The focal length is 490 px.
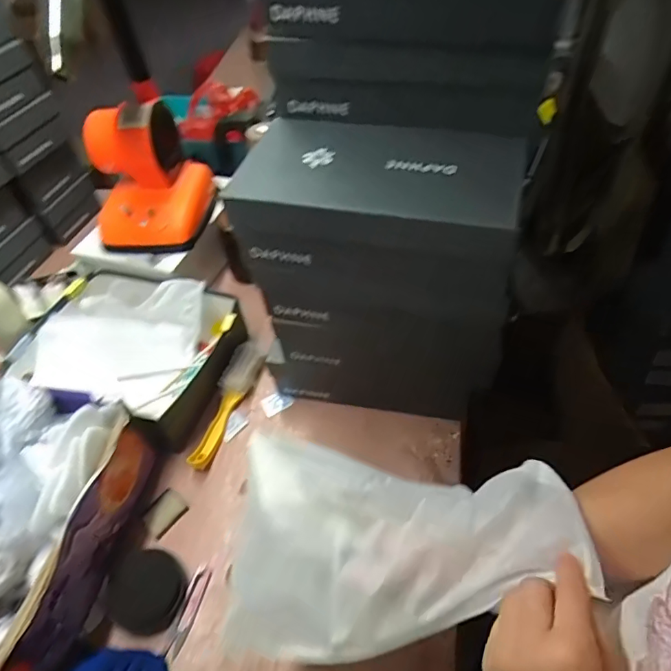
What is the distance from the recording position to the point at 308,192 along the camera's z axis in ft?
1.622

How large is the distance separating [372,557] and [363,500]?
0.050 m

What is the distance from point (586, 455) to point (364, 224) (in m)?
0.888

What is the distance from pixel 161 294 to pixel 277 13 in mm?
485

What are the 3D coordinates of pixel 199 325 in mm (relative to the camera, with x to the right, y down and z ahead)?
(-234, -17, 841)

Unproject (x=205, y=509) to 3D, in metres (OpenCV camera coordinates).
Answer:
(-0.183, 0.244, 0.687)

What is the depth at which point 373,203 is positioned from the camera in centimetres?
46.8

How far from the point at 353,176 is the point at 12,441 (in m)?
0.500

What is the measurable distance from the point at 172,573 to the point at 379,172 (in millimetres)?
547

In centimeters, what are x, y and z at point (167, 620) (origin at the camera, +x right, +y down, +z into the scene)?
(-20.4, 34.6, 59.4)

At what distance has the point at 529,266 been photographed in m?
1.091

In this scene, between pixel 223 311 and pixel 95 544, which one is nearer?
pixel 95 544

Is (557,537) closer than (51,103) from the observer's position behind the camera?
Yes

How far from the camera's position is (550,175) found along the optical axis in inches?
44.18

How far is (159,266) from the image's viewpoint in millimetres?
852

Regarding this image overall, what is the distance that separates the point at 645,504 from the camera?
1.239 ft

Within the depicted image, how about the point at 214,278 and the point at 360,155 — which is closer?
the point at 360,155

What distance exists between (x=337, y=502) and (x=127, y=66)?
778 millimetres

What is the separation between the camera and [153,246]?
872 millimetres

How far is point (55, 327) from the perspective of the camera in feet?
2.698

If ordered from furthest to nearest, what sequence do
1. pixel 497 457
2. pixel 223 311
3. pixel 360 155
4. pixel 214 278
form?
pixel 497 457, pixel 214 278, pixel 223 311, pixel 360 155

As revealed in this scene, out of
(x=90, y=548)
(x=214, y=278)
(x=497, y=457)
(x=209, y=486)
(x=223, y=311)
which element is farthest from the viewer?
(x=497, y=457)

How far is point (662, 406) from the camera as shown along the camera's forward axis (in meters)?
1.033
